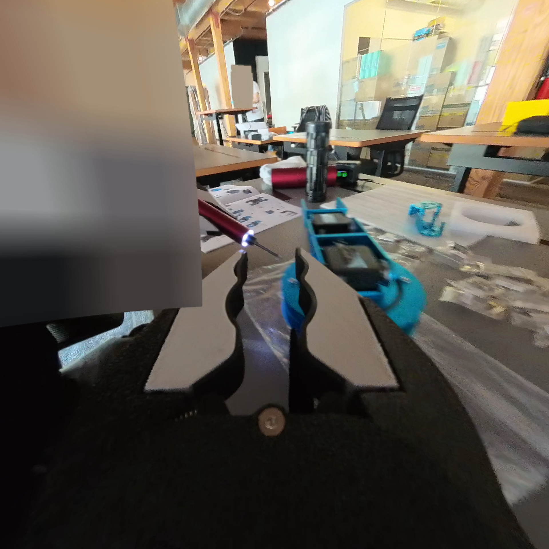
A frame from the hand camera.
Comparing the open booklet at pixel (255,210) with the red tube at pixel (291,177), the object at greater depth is the red tube.
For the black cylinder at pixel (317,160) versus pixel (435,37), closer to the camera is the black cylinder at pixel (317,160).
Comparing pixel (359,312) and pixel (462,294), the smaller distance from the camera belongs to pixel (359,312).
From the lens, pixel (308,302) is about 101 millimeters away.
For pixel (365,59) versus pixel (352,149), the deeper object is pixel (365,59).
